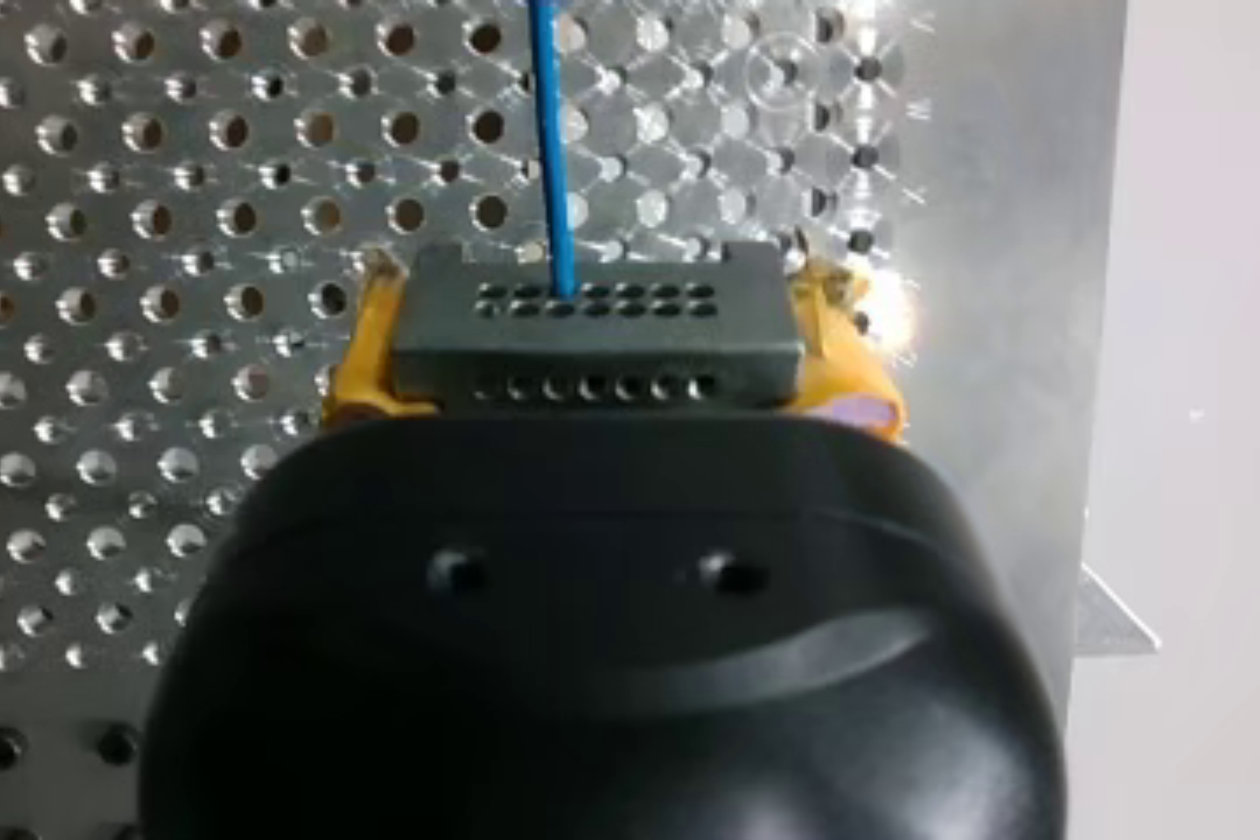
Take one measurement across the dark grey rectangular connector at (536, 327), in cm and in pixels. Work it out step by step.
True size ≈ 4.7 cm
Endpoints: (396, 329), (795, 325)
Size in pixels = √((795 − 396)² + (329 − 325)²) = 399 px
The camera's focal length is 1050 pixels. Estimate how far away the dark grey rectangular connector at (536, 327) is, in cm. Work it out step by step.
Depth = focal length × true size ÷ size in pixels = 1050 × 4.7 ÷ 399 = 12.4 cm
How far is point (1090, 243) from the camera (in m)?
0.262
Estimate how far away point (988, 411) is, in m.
0.269
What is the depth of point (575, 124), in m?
0.250
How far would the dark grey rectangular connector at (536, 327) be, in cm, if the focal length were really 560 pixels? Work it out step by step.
Depth = focal length × true size ÷ size in pixels = 560 × 4.7 ÷ 399 = 6.6 cm
